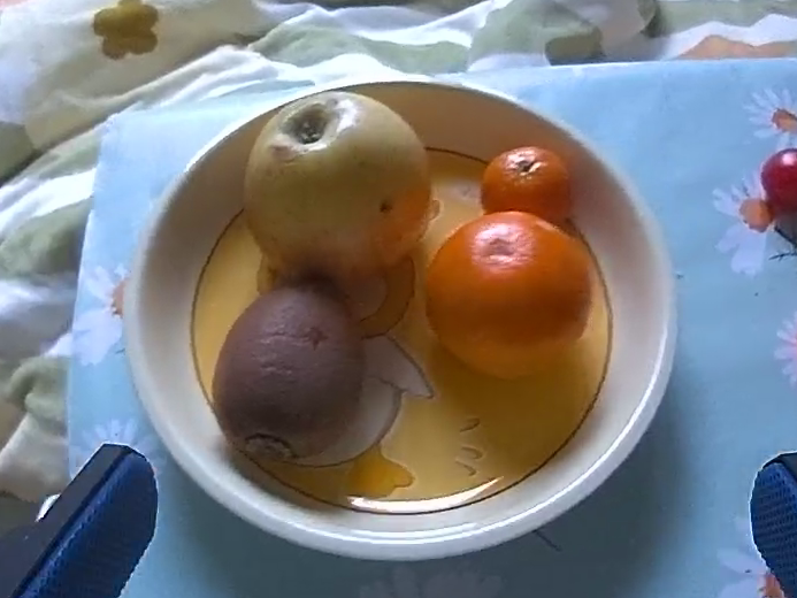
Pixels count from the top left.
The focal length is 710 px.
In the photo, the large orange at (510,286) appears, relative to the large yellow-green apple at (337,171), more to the right.
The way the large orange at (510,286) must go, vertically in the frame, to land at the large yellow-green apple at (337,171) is up.
